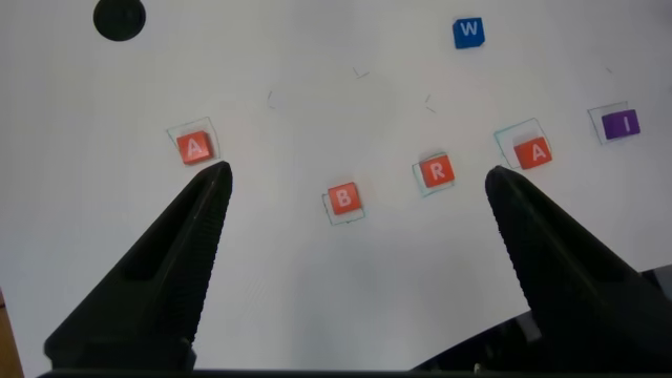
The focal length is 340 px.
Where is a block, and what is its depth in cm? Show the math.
Pixel: (532, 152)
Endpoints: (528, 140), (537, 165)
Apparent size = √((537 − 528)² + (165 − 140)²) = 27 px
True size ≈ 3.0 cm
Distance from the camera = focal length × true size ÷ apparent size = 340 × 3.0 ÷ 27 = 37.8 cm
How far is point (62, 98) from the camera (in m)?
0.377
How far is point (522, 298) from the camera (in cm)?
38.6
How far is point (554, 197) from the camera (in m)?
0.397
